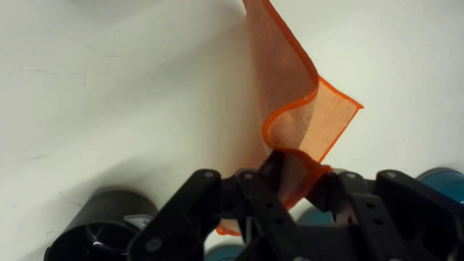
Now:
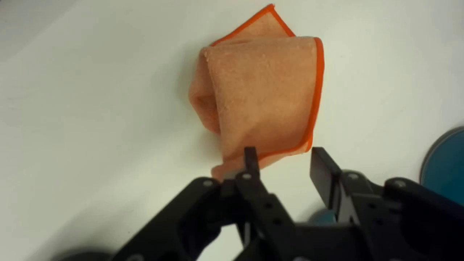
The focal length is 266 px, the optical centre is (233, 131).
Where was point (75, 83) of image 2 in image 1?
[158, 54]
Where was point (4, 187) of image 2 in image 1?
[79, 122]
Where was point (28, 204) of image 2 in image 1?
[92, 140]
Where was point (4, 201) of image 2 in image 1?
[75, 133]
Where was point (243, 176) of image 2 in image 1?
on the gripper
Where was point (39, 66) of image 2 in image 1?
[135, 35]
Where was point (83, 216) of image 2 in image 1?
[131, 161]
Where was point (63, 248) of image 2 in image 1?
[107, 182]
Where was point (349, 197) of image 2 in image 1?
on the gripper
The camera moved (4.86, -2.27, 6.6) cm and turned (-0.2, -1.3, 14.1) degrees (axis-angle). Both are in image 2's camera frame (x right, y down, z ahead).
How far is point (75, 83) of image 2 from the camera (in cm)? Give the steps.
In image 1: (158, 54)
Lens distortion: small
Corrected for the turn = (158, 54) rotated by (0.2, 1.3, -14.1) degrees = (148, 73)
Shift in x = 148 - 75 = 73 px
Pixels from centre = 148 - 233 = -85 px
Depth = (focal length · move right - pixels from centre · move ahead) / shift = (266 · 4.86 - (-85) · 6.6) / 73 = (1292.76 - (-561)) / 73 = 1853.76 / 73 = 25.4 cm
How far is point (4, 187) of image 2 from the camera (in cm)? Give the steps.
In image 1: (79, 122)
Lens distortion: small
Corrected for the turn = (79, 122) rotated by (0.2, 1.3, -14.1) degrees = (89, 158)
Shift in x = 89 - 4 = 85 px
Pixels from centre = 89 - 233 = -144 px
Depth = (focal length · move right - pixels from centre · move ahead) / shift = (266 · 4.86 - (-144) · 6.6) / 85 = (1292.76 - (-950.4)) / 85 = 2243.16 / 85 = 26.4 cm
